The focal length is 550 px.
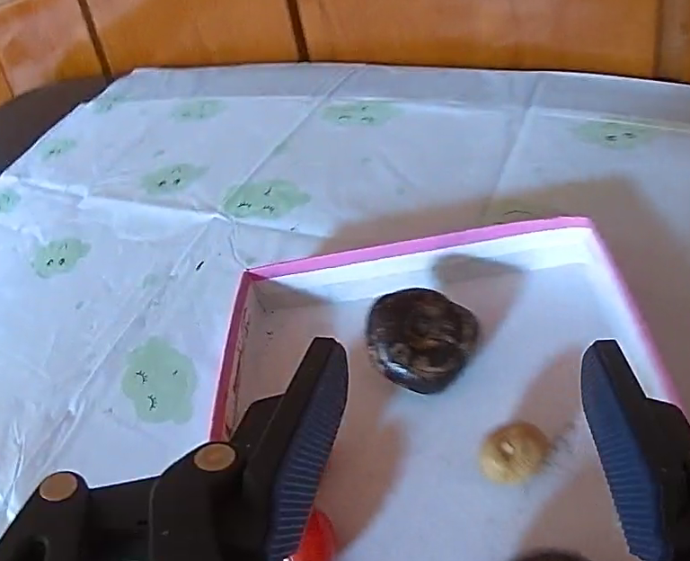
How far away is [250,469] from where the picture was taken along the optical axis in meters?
0.08

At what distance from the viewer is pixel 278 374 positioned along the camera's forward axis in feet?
0.92

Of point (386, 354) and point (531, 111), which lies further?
point (531, 111)

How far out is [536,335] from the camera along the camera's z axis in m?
0.26

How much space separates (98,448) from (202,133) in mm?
316

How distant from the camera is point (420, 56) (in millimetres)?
518

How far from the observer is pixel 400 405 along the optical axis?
0.25 m

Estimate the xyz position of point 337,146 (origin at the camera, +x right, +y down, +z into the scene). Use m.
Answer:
(-0.007, -0.102, 0.420)

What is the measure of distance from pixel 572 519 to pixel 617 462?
136 mm

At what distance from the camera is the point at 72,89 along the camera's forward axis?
728 millimetres

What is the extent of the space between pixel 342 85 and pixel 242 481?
469mm

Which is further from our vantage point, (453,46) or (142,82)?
(142,82)

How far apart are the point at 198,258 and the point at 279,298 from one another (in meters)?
0.09

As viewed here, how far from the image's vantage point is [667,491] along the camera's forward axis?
0.208 ft

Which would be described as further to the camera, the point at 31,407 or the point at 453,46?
the point at 453,46

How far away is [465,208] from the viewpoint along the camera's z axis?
34.1 centimetres

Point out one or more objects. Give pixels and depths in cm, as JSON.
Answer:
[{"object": "shallow pink-rimmed tray", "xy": [466, 238], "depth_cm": 28.2}, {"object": "small tan fruit", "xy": [512, 452], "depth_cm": 19.7}]

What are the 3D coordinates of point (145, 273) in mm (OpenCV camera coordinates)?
(-140, -1, 369)
